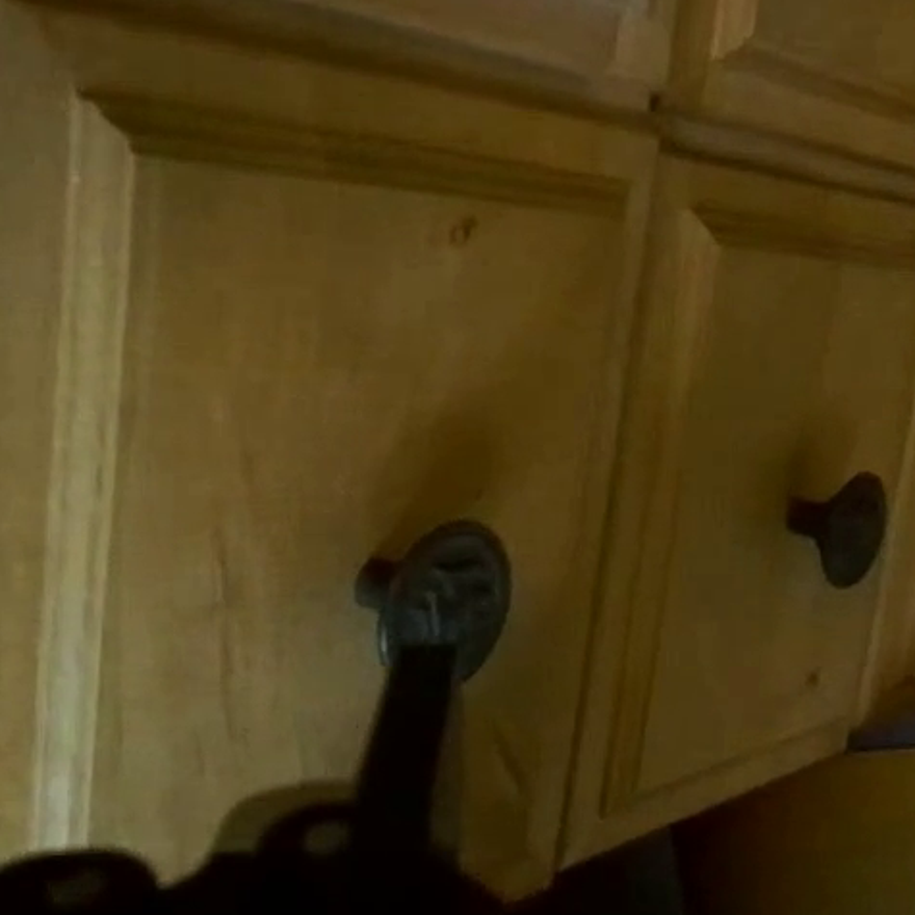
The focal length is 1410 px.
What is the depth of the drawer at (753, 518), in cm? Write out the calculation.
Actual size ≈ 16.8 cm
Endpoints: (715, 800), (800, 186)
Size in the image = √((800 - 715)² + (800 - 186)²) = 620 px
Distance = focal length × actual size / size in the image = 1410 × 16.8 / 620 = 38.2 cm
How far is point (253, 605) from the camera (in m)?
0.234
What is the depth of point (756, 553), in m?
0.373
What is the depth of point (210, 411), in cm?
21.7
